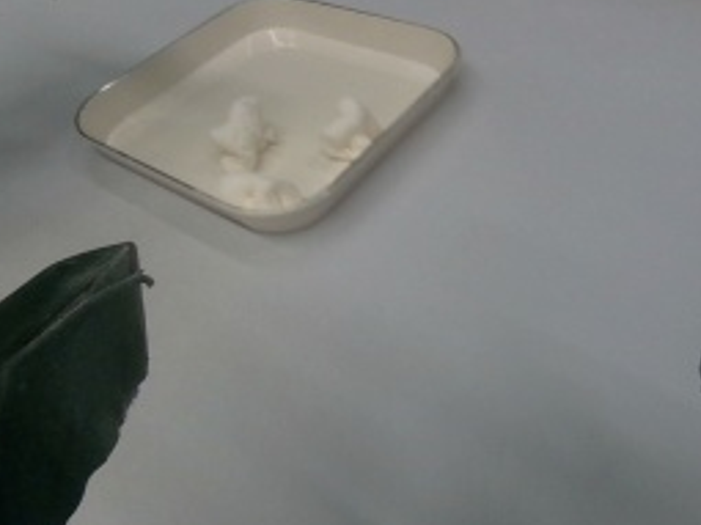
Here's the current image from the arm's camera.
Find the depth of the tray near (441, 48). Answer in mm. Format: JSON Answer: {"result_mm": 293}
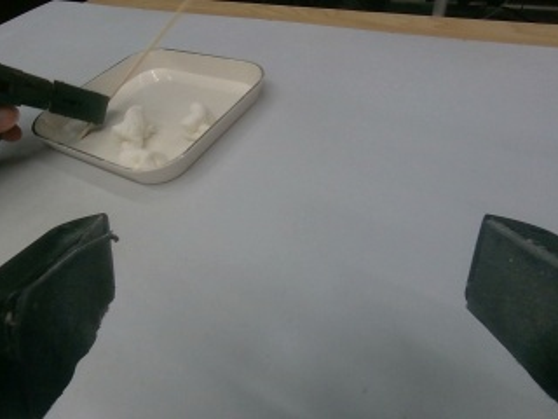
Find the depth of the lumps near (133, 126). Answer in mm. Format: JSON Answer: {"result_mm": 270}
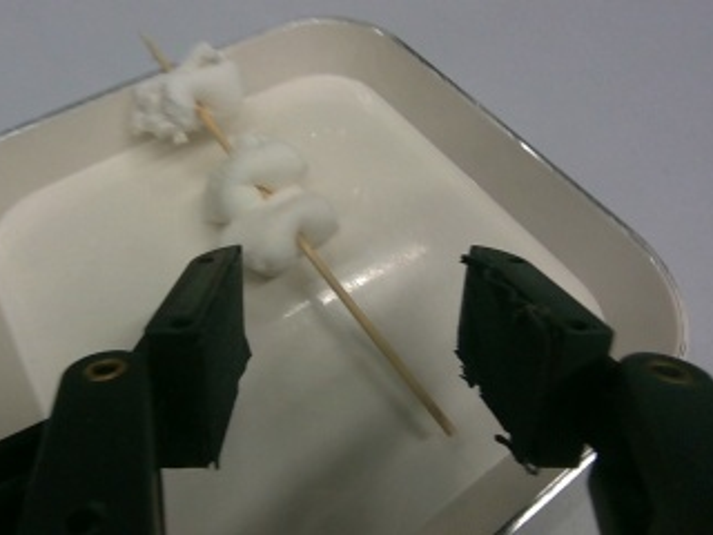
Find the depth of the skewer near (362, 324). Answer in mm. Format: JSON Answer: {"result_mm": 120}
